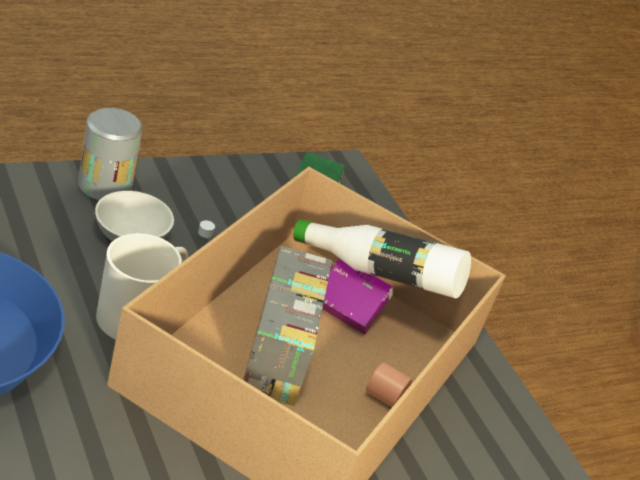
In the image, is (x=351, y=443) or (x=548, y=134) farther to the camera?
(x=548, y=134)

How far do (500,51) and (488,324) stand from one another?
1.664m

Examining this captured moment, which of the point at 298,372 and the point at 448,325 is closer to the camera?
the point at 298,372

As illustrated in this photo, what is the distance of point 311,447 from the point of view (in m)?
1.174

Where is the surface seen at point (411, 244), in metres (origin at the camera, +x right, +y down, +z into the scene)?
(0.114, 0.006, 1.422)

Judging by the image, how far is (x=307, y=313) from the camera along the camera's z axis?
132.8 cm

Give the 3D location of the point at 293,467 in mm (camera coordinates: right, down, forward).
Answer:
(-28, 239, 1201)

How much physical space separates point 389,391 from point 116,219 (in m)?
0.442

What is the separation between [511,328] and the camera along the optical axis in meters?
3.098

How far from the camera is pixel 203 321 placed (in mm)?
1417

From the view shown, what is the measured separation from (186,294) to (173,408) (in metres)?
0.158

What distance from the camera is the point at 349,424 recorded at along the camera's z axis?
4.400ft

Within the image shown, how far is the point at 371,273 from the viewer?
1453 mm

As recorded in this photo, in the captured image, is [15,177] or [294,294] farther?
[15,177]

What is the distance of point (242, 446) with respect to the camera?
1.227 meters

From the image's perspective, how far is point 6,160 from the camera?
10.250 feet

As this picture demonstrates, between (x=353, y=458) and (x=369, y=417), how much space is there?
0.210 metres
